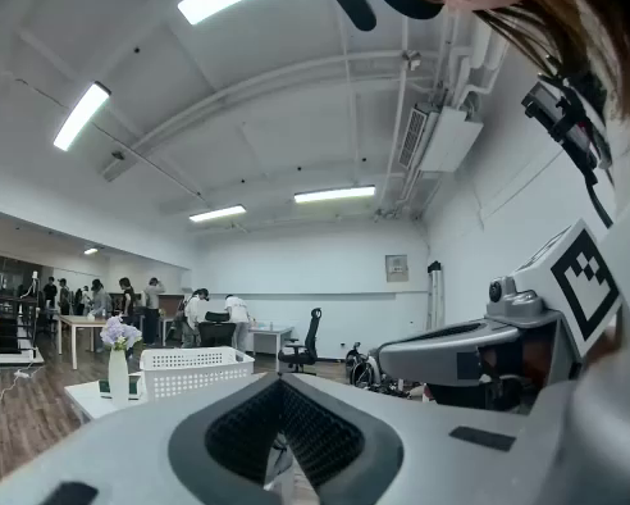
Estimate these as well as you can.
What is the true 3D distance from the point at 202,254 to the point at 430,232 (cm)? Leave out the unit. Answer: 565.5
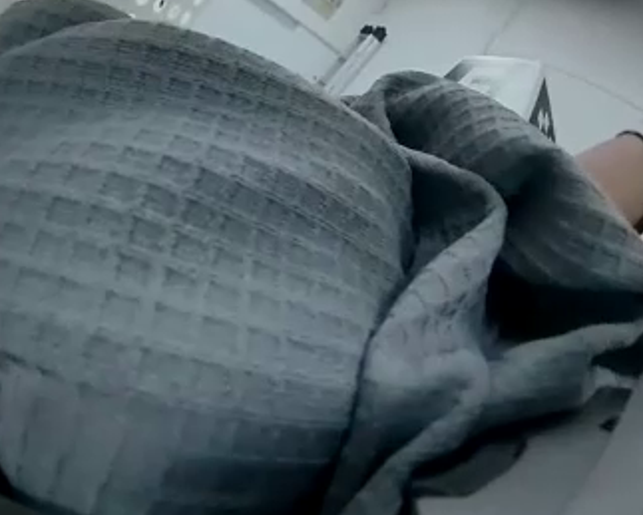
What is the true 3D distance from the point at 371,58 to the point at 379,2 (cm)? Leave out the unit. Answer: 91.9
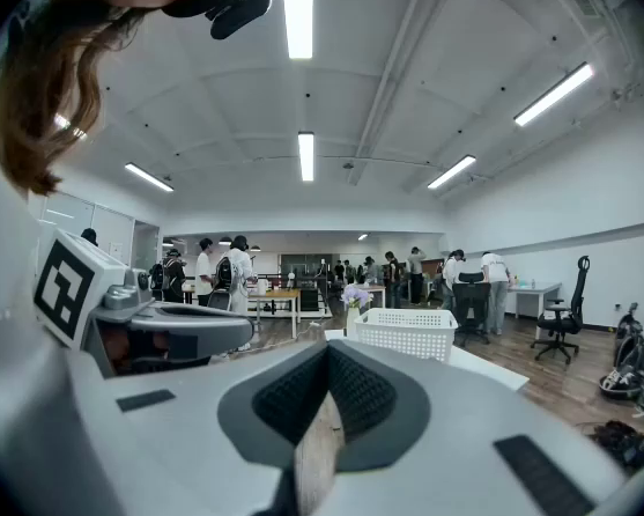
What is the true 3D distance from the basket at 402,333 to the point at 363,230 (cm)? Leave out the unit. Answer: 411.7
